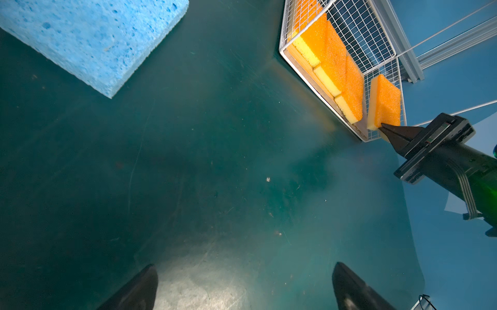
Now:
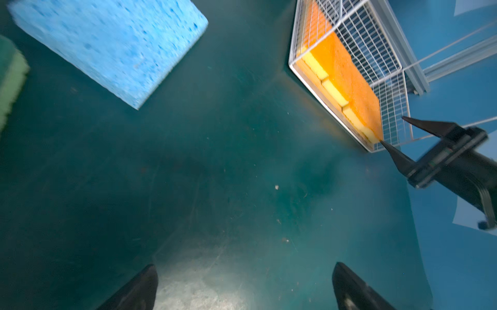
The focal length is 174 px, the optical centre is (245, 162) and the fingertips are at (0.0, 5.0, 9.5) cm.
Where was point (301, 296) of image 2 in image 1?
[295, 289]
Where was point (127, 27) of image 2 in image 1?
[95, 6]
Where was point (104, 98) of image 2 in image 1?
[72, 86]
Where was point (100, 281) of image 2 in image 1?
[75, 285]
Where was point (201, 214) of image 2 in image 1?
[186, 210]
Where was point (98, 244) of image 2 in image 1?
[71, 246]
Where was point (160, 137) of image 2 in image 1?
[138, 128]
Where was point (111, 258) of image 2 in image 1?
[87, 261]
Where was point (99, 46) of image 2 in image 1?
[61, 26]
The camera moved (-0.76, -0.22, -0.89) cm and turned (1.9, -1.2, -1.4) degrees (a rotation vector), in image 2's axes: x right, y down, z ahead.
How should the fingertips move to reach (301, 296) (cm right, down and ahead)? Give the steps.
Match in image 1: (295, 289)
Lens distortion: small
Corrected for the turn = (295, 289) rotated by (-1.9, 1.2, 1.4) degrees = (297, 300)
Disparity in x = 297 - 301 = -4 px, too small to triangulate
Depth ≈ 20.5 cm
Right of the camera ≈ 6.6 cm
Down from the camera ≈ 14.8 cm
Offset = (right, down, depth) - fingertips = (6.6, 14.8, 20.5) - (0.0, 5.0, 9.5) = (6.6, 9.8, 11.0) cm
Between the fingers? no
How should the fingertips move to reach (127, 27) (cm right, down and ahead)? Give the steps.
Match in image 1: (95, 6)
Lens distortion: small
Corrected for the turn = (95, 6) rotated by (-1.9, 1.2, 1.4) degrees = (109, 15)
Disparity in x = 109 - 127 = -18 px
Pixels from centre = 109 - 245 = -136 px
Depth = (focal length × move right - pixels from centre × move ahead) / disparity = (174 × (-0.76) - (-136) × (-0.89)) / (-18) = (-132.24 - 121.04) / (-18) = -253.28 / (-18) = 14.1 cm
Right of the camera ≈ -9.6 cm
Down from the camera ≈ -10.3 cm
Offset = (right, down, depth) - fingertips = (-9.6, -10.3, 14.1) - (0.0, 5.0, 9.5) = (-9.6, -15.3, 4.6) cm
Between the fingers? no
